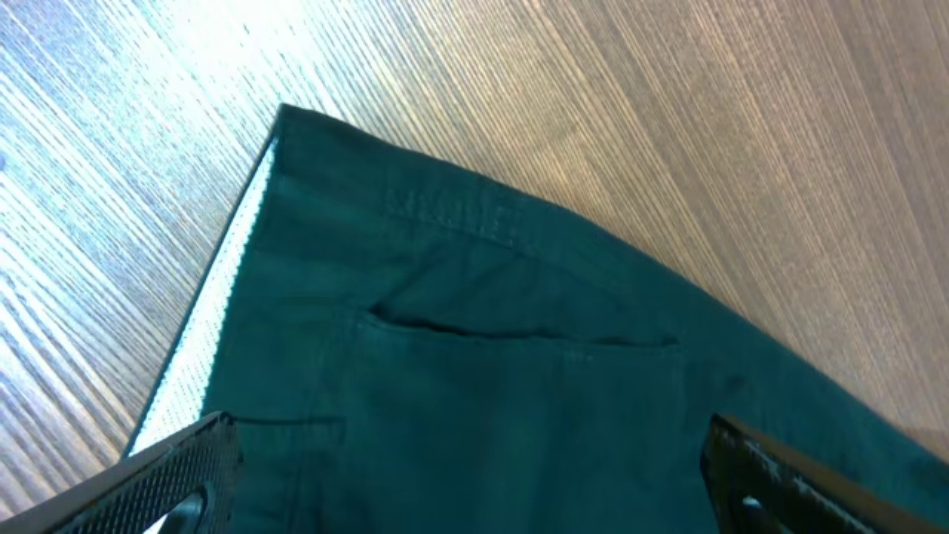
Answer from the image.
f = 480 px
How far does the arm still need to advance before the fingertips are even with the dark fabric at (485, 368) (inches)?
Around 4.6 in forward.
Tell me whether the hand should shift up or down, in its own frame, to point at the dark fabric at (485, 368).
Move the gripper down.
